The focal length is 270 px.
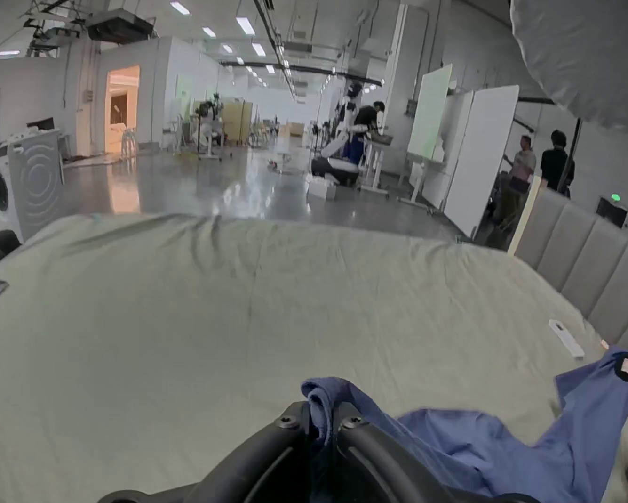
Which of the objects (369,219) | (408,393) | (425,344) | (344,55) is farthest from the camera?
(344,55)

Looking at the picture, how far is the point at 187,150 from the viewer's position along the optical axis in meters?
5.375

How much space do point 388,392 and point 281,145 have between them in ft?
22.002

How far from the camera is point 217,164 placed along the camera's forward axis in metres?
4.435

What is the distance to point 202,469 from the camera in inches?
8.15

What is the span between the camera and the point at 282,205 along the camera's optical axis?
107.70 inches

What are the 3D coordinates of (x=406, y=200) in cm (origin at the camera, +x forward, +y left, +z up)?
(375.6, -134.4, 76.4)

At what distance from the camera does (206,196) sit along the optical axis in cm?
281.3

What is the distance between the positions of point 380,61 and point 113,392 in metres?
7.858

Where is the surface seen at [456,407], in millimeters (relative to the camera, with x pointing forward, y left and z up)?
(322, -219, -231)

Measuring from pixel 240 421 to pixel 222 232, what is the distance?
0.567 metres

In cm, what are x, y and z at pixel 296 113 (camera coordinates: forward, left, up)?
(628.5, 44.6, 351.3)

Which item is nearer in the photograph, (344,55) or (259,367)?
(259,367)

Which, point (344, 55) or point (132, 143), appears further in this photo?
point (344, 55)

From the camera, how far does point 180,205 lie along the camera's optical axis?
8.243ft

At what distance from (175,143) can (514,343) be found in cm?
681.4

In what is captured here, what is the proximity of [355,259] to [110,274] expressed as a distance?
61.2 cm

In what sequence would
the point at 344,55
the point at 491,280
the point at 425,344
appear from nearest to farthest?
the point at 425,344, the point at 491,280, the point at 344,55

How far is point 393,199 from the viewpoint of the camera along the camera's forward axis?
12.333ft

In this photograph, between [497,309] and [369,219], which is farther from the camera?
[369,219]

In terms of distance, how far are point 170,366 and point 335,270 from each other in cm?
42.6

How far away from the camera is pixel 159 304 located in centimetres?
43.5

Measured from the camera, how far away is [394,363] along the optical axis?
39.5cm
